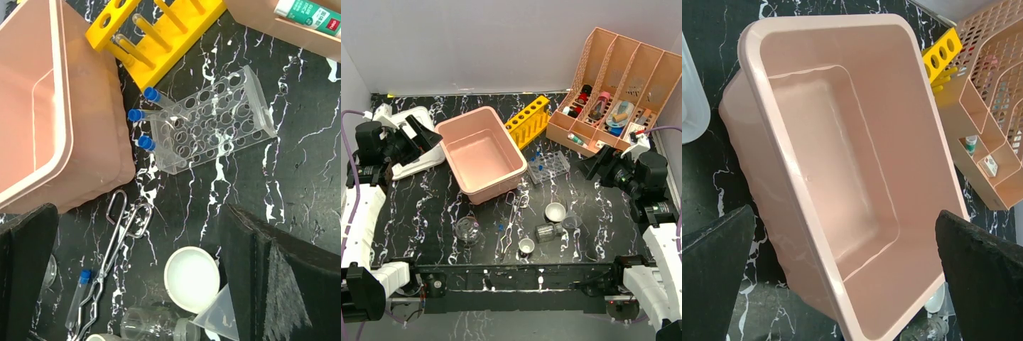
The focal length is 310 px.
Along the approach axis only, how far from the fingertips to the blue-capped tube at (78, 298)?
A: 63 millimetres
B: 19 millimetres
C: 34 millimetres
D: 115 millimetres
A
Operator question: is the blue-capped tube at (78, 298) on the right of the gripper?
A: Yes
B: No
B
